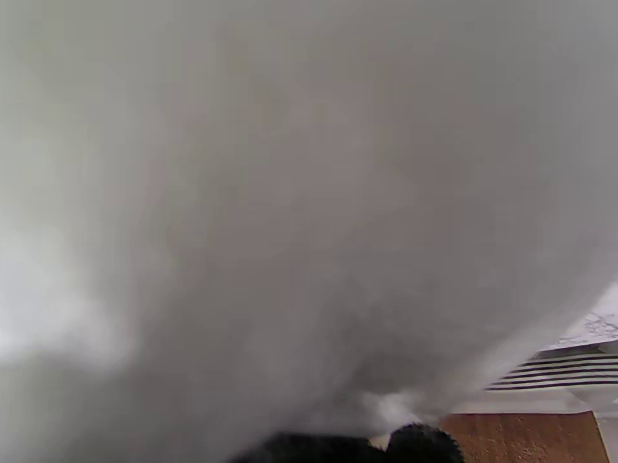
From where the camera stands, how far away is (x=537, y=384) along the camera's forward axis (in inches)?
16.81

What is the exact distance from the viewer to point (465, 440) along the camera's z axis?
448mm

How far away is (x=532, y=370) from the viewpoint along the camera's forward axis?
0.435 m

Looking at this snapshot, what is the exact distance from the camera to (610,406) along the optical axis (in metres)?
0.389

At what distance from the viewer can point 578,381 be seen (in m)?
0.409

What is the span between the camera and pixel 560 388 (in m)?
0.415
